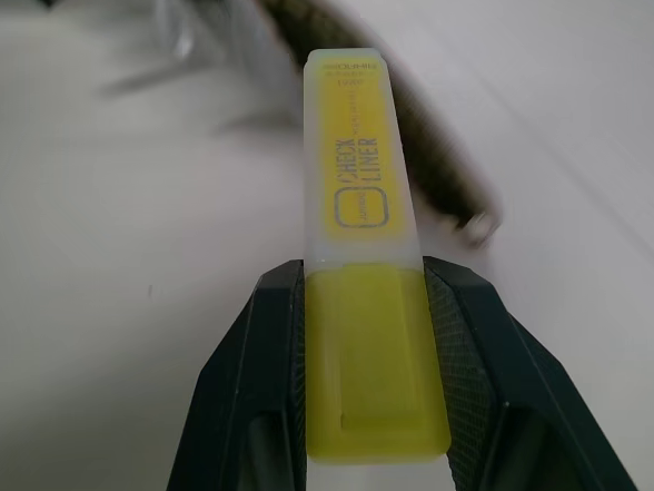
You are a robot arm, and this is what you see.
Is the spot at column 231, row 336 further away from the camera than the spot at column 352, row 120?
no
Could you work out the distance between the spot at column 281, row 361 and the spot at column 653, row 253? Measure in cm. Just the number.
33.3
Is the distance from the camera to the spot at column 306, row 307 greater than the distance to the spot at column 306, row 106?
no
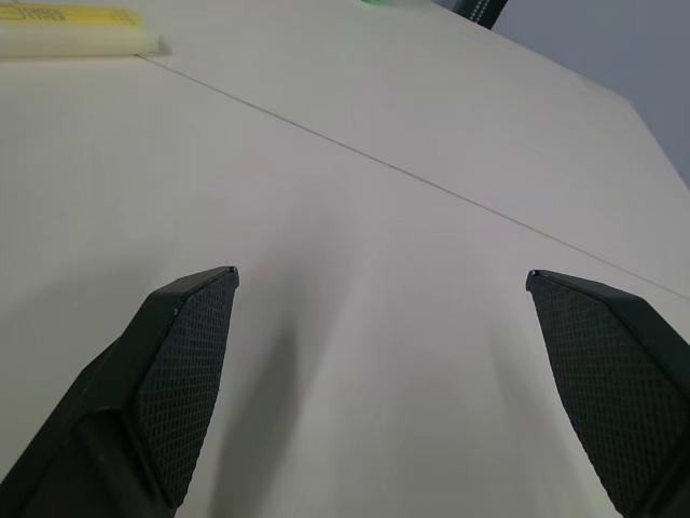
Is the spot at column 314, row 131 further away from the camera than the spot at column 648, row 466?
yes
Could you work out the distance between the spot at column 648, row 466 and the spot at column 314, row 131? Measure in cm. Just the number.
23.2
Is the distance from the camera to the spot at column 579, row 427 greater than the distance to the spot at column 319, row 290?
no
